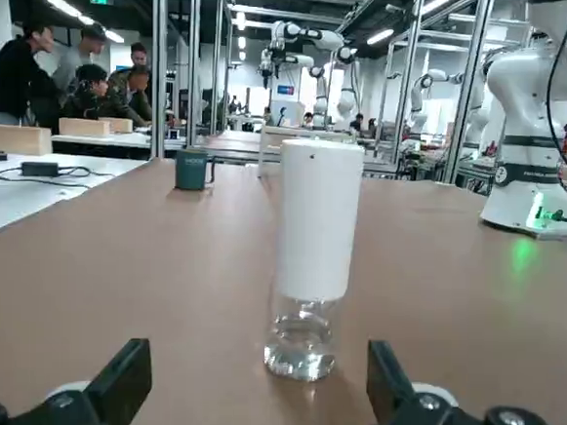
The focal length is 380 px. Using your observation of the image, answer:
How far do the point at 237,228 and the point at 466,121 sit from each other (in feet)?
4.252

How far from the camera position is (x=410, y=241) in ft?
2.322

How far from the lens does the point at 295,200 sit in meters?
0.264

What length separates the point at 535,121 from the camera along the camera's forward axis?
2.658 feet

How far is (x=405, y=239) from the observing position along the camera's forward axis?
0.719m

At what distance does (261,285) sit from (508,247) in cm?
53.5

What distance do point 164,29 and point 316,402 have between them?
1404mm

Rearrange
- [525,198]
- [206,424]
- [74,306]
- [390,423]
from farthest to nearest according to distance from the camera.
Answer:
[525,198] > [74,306] > [206,424] > [390,423]

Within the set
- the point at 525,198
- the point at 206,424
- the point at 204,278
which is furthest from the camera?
the point at 525,198

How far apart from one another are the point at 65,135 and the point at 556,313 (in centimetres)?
235.7

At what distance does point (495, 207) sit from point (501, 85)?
0.272 m

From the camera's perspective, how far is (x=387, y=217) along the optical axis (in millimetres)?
877

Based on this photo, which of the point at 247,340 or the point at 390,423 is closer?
the point at 390,423

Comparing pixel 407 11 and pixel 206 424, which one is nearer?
pixel 206 424

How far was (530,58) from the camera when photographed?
2.596 ft

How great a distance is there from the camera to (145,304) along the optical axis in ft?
1.293

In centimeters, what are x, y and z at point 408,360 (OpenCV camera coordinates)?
(11.3, 13.4, 33.8)

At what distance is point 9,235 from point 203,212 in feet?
1.089

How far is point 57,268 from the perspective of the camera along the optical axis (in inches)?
18.06

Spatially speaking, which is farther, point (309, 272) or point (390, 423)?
point (309, 272)

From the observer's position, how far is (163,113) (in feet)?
4.674

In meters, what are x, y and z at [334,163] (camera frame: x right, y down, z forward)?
(0.034, -0.033, 0.253)

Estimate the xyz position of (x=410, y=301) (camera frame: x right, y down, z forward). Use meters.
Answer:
(0.154, 0.109, 0.456)
